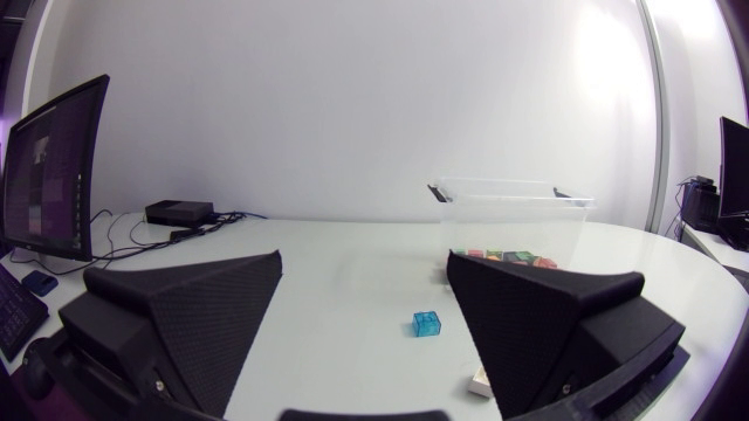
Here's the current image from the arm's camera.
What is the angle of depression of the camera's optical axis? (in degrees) 15
